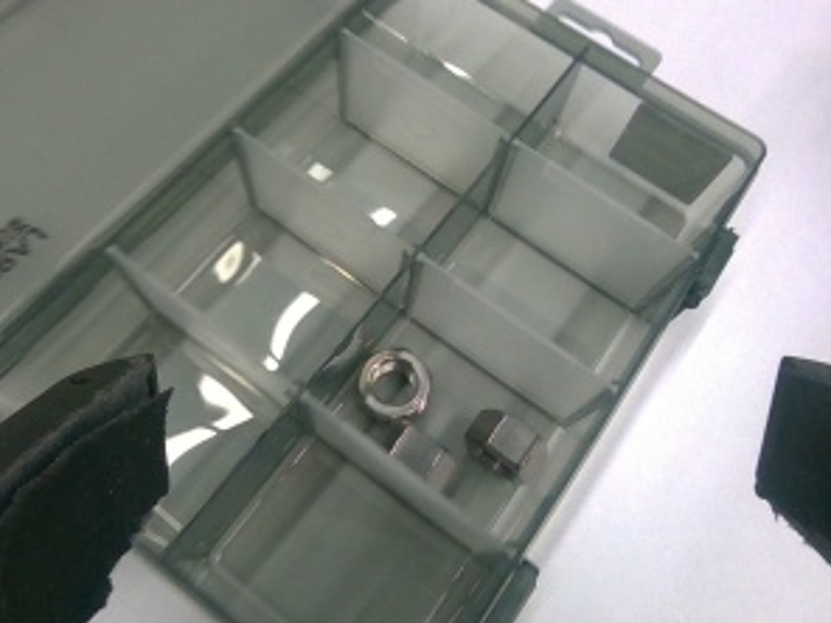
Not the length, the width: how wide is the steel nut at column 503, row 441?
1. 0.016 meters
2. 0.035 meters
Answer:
1
